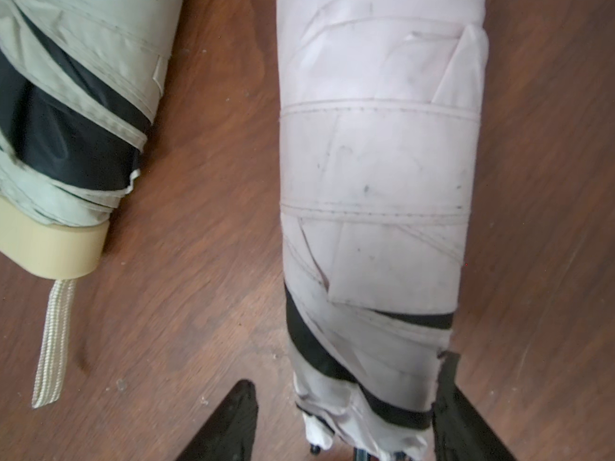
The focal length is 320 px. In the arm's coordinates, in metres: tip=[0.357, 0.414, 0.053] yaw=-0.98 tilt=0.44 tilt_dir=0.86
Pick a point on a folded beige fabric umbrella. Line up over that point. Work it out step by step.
Folded beige fabric umbrella: at (95, 13)
Going straight down, the gripper lands at: (365, 346)
Offset right in the image ≈ -0.086 m
Offset up in the image ≈ 0.113 m
Image right, in the arm's axes = (cos(yaw), sin(yaw)) = (cos(-0.98), sin(-0.98)) = (0.557, -0.830)
Image up, in the arm's axes = (-sin(yaw), cos(yaw)) = (0.830, 0.557)
Move = offset right × image right + offset up × image up = -0.086 × (0.557, -0.830) + 0.113 × (0.830, 0.557) = (0.046, 0.134) m
Target = tip + move = (0.357, 0.414) + (0.046, 0.134) = (0.403, 0.548) m
Length of the move = √(0.046² + 0.134²) = 0.142 m
Already lined up (within 0.02 m)? 0.142 ≥ 0.02, so no
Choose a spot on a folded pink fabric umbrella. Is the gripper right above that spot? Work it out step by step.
Folded pink fabric umbrella: at (380, 185)
Going straight down, the gripper lands at: (365, 346)
Offset right in the image ≈ 0.008 m
Offset up in the image ≈ 0.060 m
Image right, in the arm's axes = (cos(yaw), sin(yaw)) = (cos(-0.98), sin(-0.98)) = (0.557, -0.830)
Image up, in the arm's axes = (-sin(yaw), cos(yaw)) = (0.830, 0.557)
Move = offset right × image right + offset up × image up = 0.008 × (0.557, -0.830) + 0.060 × (0.830, 0.557) = (0.054, 0.027) m
Target = tip + move = (0.357, 0.414) + (0.054, 0.027) = (0.411, 0.441) m
Length of the move = √(0.054² + 0.027²) = 0.060 m
Lined up (within 0.02 m)? 0.060 ≥ 0.02, so no
